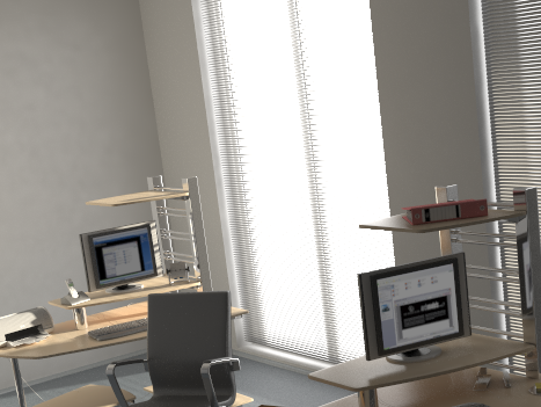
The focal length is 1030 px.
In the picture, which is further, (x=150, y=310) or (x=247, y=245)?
(x=247, y=245)

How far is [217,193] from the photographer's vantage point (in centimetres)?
797

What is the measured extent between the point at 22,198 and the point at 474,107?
3.81 meters

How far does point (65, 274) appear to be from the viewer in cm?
813

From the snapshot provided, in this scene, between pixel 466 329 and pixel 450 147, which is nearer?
pixel 466 329

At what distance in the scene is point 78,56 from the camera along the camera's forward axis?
815 cm

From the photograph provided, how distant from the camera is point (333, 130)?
676 centimetres

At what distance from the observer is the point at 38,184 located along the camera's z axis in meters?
7.99

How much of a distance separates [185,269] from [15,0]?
2635 millimetres

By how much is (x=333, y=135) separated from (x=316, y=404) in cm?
177

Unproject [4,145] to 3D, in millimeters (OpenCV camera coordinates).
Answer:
(-1998, -428, 7832)

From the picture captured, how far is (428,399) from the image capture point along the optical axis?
4.31m

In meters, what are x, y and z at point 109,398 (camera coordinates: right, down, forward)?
(-1.01, 1.23, 6.43)

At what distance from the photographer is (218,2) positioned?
7800mm

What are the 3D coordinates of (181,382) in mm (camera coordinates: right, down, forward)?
(-487, 973, 5563)

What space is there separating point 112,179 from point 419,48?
10.9 ft

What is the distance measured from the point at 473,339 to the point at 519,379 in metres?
0.28

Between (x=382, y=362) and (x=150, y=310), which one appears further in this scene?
(x=150, y=310)

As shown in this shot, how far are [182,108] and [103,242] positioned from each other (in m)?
1.94

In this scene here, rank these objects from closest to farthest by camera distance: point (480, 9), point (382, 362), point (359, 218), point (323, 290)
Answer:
point (382, 362) < point (480, 9) < point (359, 218) < point (323, 290)

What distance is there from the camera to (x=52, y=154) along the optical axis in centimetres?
805

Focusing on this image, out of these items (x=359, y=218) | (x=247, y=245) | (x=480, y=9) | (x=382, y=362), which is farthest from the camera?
(x=247, y=245)

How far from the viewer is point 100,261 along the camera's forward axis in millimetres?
6542
